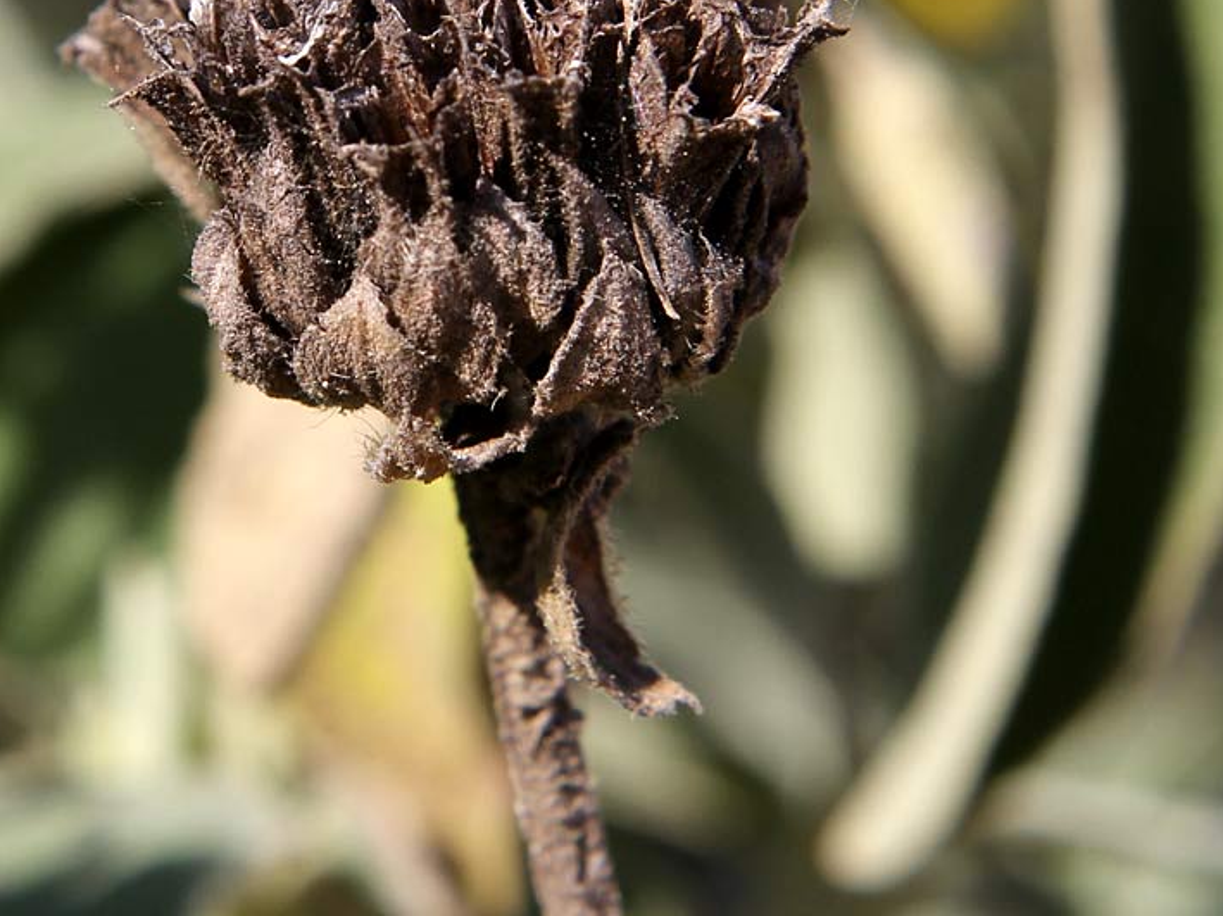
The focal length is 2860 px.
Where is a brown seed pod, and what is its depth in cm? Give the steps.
Location: (478, 128)
Opposite edges: (69, 50), (799, 144)
Span in pixels = sqrt((799 - 69)**2 + (144 - 50)**2) = 736 px
Actual span ~ 3.6 cm
Distance = focal length * actual span / span in pixels = 2860 * 3.6 / 736 = 14.0 cm
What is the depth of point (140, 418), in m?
0.256
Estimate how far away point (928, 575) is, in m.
0.237
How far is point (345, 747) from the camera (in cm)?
21.8
